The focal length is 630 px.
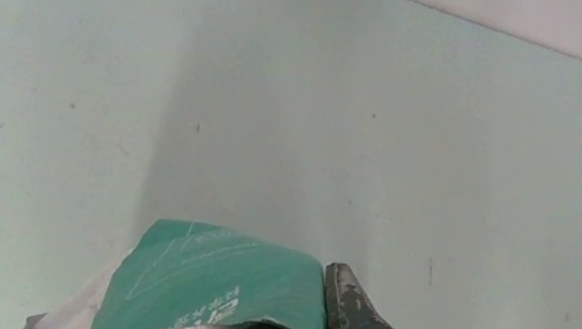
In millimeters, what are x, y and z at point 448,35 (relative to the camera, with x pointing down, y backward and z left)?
(-143, -697, -176)

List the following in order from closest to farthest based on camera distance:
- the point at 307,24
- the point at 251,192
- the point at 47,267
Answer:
the point at 47,267 < the point at 251,192 < the point at 307,24

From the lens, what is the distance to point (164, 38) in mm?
600

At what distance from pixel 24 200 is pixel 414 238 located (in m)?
0.329

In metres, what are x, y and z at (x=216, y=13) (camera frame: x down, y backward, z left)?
(-0.147, -0.629, 0.071)

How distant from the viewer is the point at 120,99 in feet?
1.832

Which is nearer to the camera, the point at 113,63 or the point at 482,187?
the point at 113,63

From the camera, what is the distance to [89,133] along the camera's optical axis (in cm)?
53.7

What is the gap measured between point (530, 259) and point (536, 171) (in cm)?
10.4

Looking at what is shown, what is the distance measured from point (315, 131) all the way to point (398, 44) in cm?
15.5

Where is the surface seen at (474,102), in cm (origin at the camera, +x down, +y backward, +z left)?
(-6.5, -66.0, -19.6)

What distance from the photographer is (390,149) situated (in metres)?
0.605

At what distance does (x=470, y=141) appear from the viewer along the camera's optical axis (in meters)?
0.635

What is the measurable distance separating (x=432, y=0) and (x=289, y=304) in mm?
650

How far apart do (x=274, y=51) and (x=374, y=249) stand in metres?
0.219

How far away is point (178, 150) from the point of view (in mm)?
549

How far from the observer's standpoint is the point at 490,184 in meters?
0.616

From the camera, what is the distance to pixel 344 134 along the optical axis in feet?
1.970

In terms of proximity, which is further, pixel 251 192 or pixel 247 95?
pixel 247 95

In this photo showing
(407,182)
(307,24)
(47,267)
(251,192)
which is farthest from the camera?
(307,24)

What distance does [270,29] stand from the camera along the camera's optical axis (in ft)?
2.090

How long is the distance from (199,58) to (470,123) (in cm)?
28.1
